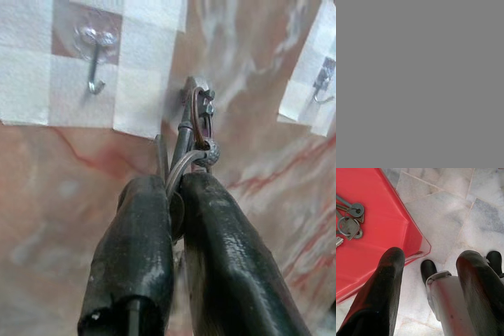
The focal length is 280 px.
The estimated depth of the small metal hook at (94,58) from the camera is 13.8 cm.
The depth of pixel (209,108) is 14.0 cm.
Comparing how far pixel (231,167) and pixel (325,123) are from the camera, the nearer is pixel (231,167).
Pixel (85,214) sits 17.1 cm from the camera.
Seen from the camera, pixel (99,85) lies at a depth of 14.4 cm.
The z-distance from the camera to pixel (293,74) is 22.9 cm.
